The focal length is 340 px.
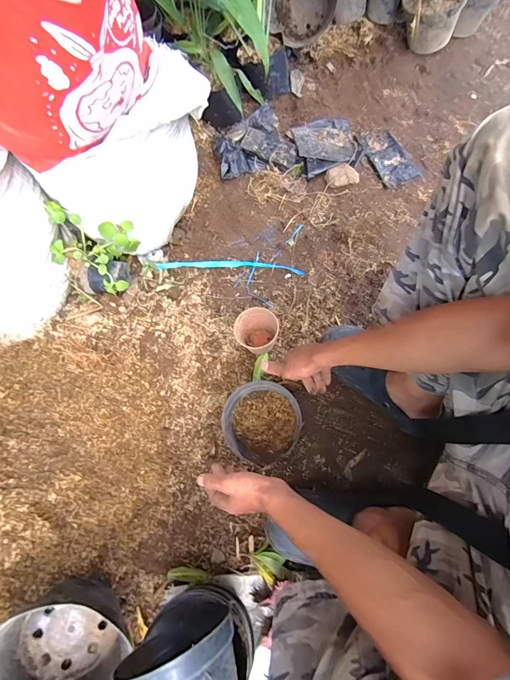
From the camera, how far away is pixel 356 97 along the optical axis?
1026mm

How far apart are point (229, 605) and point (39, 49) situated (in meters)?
0.78

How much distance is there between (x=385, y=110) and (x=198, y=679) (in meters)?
1.32

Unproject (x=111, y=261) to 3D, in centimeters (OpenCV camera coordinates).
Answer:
(-35.2, -19.4, 81.8)

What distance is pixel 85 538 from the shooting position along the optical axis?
0.61 metres

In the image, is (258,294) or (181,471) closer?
(181,471)

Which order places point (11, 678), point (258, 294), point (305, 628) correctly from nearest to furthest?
point (305, 628)
point (11, 678)
point (258, 294)

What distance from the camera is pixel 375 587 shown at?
0.34m

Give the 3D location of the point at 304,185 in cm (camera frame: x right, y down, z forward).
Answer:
(13.9, -44.3, 94.4)

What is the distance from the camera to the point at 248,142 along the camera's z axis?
0.95m

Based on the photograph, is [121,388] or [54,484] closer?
[54,484]

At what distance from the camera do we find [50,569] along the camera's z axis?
0.58 meters

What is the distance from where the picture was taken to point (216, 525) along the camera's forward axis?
66.2 cm

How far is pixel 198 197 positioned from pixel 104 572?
0.87 meters

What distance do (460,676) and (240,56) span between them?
1.26 m

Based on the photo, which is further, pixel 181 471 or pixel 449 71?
pixel 449 71

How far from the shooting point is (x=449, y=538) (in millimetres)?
395

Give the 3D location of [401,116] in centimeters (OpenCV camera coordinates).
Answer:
(44.3, -67.9, 99.5)

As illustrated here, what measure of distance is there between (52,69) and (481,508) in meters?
0.76

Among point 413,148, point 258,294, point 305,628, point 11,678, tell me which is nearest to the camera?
point 305,628

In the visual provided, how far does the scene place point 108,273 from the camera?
2.632ft

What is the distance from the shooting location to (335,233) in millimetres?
876

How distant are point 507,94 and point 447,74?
7.31 inches
